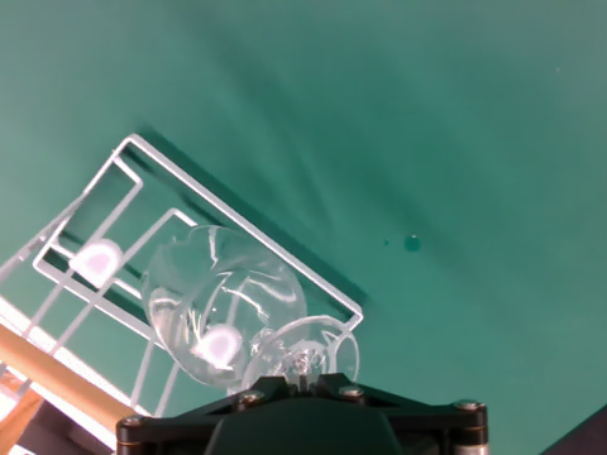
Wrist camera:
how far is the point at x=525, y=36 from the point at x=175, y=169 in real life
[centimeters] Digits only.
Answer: 27.2
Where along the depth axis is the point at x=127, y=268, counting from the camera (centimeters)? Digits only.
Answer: 46.1
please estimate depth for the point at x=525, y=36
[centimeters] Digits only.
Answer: 40.6
